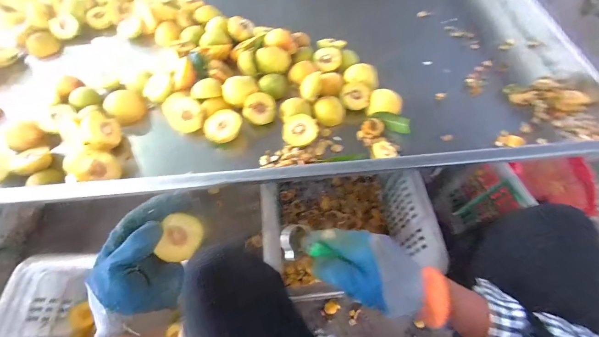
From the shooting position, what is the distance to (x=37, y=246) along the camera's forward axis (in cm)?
77.7

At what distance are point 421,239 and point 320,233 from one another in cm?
37.3

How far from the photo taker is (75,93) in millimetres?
519

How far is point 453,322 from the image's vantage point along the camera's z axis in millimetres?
276

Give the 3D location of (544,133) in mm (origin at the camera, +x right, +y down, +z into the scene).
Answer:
(470, -67, 518)

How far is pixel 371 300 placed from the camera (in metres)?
0.273

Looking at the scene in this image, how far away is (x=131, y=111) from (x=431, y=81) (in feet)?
2.236

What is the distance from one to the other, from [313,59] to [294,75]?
63 mm

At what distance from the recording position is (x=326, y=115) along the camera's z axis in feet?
1.668

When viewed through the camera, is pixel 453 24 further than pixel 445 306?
Yes

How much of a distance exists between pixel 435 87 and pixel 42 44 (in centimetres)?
93.2

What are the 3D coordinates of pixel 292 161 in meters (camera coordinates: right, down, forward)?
(-0.012, -0.011, 0.453)

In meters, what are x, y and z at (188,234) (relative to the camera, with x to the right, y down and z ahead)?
(-0.131, 0.078, 0.320)

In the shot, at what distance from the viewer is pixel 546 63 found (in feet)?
1.958

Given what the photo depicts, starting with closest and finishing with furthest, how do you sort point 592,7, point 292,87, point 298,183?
point 292,87, point 298,183, point 592,7

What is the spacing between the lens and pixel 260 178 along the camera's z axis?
0.436 metres

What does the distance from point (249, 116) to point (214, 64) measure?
0.133 metres

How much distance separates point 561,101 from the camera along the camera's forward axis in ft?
1.806

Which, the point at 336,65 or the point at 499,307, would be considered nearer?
the point at 499,307

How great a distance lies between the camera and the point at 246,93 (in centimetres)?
50.6

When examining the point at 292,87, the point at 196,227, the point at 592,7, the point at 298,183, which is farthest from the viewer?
the point at 592,7

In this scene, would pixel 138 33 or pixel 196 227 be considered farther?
pixel 138 33
